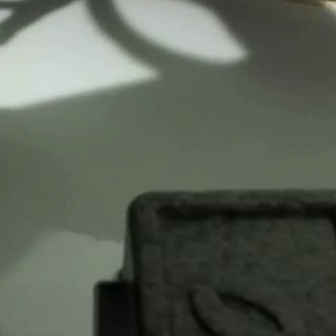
depth to the black block-shaped eraser near column 253, row 236 - 17 centimeters
distance camera to point column 115, row 183 - 35 centimeters
farther-by point column 40, row 20 vs point column 128, row 293 - 32 centimeters
d(the black block-shaped eraser near column 253, row 236, point column 115, row 183) - 19 centimeters
point column 95, row 182 z distance from camera - 35 centimeters
